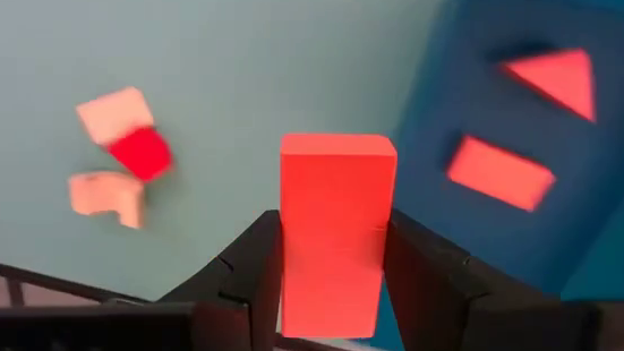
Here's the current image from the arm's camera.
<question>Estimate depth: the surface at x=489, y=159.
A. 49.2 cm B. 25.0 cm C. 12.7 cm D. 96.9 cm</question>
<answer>B</answer>
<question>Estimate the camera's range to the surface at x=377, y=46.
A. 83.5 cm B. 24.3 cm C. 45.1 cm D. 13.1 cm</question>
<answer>B</answer>
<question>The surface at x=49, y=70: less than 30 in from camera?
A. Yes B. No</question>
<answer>A</answer>
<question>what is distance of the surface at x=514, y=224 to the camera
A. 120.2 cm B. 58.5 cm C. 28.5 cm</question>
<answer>C</answer>
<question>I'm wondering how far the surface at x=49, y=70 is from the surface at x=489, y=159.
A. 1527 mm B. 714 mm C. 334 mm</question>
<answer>C</answer>
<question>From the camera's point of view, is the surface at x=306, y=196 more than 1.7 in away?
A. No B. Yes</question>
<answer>B</answer>
